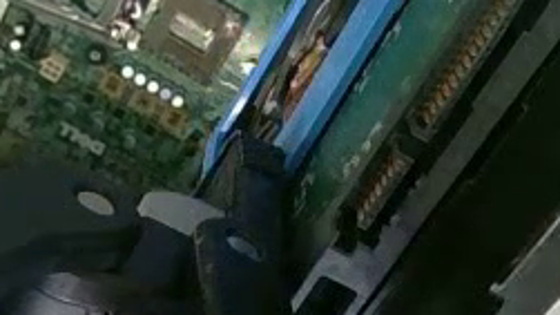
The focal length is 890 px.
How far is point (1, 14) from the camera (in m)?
0.444
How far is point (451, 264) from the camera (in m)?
0.136
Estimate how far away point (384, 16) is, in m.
0.150
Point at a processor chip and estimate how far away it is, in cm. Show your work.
Position in the image: (195, 30)
Edges: (159, 9), (229, 53)
Span in the image = √((229 - 159)² + (53 - 9)²) = 83 px
True span ≈ 4.1 cm
Depth = focal length × true span / span in the image = 890 × 4.1 / 83 = 44.0 cm
